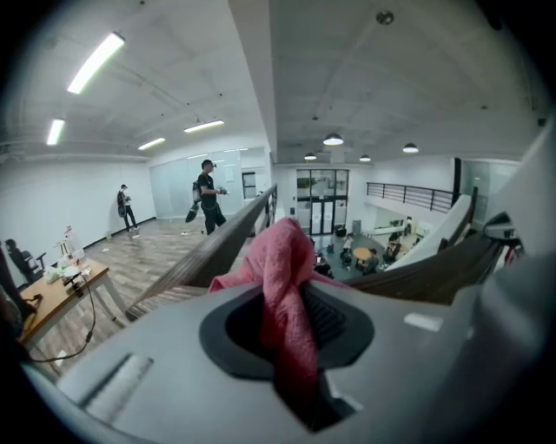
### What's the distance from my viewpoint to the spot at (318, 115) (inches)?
148.1 inches

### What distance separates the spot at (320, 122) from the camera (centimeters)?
423.3 centimeters

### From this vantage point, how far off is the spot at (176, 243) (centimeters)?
235.1 centimeters

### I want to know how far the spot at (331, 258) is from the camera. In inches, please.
229.8 inches

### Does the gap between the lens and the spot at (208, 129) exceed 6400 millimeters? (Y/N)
N

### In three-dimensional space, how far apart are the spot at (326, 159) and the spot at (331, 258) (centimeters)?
532.9 centimeters

